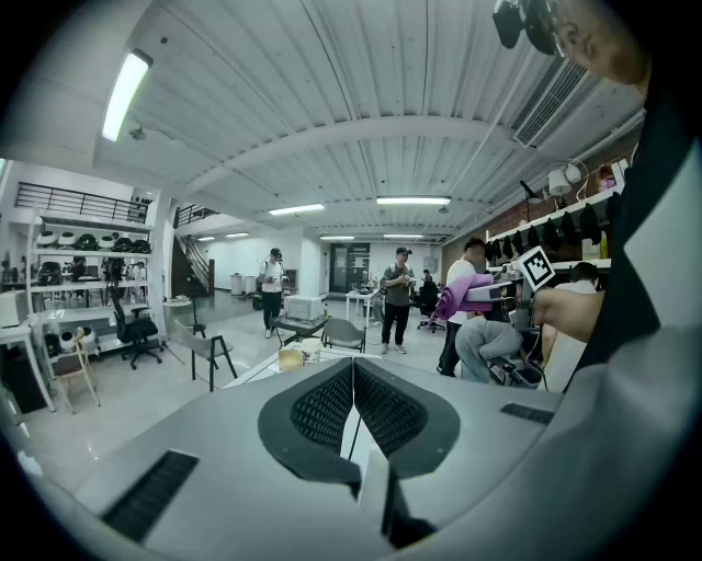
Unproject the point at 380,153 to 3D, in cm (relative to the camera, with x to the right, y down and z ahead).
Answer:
(39.0, -182.6, 205.6)

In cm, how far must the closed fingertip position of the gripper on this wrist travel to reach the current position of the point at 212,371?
202.4

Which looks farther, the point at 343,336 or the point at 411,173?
the point at 411,173

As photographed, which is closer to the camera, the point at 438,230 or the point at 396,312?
the point at 396,312

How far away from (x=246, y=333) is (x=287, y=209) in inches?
107.40

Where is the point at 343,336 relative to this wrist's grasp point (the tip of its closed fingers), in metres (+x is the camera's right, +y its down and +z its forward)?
(-0.118, 0.629, 1.795)

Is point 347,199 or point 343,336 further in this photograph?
point 347,199

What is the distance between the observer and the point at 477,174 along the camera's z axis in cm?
212.6

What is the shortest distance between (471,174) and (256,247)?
21.495 feet

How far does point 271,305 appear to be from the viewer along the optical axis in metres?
3.15

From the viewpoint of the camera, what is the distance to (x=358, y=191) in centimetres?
332.1

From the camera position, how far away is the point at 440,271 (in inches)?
223.42

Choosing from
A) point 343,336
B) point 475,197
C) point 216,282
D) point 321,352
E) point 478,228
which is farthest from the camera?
point 216,282

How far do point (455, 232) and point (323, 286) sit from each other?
5.14 metres

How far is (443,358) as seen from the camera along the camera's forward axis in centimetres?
207.6

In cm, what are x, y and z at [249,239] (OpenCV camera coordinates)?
(-390.4, -151.8, 558.5)

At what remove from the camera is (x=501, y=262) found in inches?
82.72

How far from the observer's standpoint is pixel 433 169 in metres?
2.25

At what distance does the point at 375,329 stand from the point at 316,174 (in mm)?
3579

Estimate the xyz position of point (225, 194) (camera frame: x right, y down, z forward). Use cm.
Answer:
(-299.3, -200.1, 307.6)

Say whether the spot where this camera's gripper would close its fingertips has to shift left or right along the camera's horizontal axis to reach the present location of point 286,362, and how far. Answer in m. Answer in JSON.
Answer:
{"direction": "left", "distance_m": 0.379}

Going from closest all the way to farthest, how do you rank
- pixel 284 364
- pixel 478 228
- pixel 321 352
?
pixel 284 364
pixel 321 352
pixel 478 228

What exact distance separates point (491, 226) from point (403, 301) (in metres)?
2.82

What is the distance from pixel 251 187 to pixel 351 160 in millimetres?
2262

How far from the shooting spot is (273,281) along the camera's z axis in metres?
3.08

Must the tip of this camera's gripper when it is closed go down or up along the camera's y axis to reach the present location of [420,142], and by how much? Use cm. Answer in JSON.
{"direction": "up", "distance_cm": 183.8}

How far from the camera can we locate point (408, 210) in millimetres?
4217
